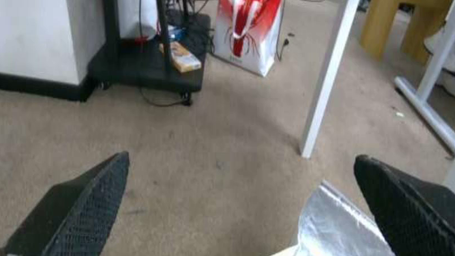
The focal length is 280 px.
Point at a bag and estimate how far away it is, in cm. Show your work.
Position in the image: (247, 26)
Edges: (217, 15), (279, 25)
Apparent span = √((279 - 217)² + (25 - 15)²) = 63 px
Real span ≈ 29.1 cm
Depth = focal length × real span / apparent span = 280 × 29.1 / 63 = 129.3 cm
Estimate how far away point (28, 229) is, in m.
0.07
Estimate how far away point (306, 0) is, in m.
2.51
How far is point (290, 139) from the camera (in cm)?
100.3
